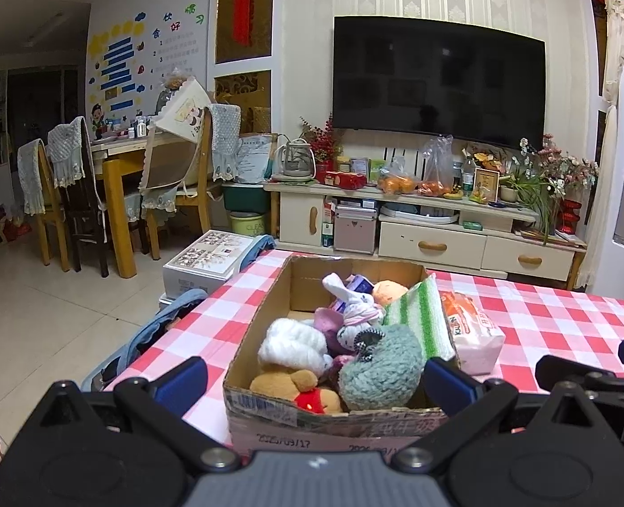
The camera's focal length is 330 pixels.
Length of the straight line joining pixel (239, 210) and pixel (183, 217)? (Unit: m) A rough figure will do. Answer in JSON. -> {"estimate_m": 0.58}
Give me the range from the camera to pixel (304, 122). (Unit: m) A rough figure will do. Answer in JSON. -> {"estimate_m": 1.79}
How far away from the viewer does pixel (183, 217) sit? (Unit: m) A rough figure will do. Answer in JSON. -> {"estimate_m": 2.15}
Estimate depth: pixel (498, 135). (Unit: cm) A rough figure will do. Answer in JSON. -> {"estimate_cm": 145}
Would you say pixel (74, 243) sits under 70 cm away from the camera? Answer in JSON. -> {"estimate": false}
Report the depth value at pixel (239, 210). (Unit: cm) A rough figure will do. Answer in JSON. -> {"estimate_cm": 182}
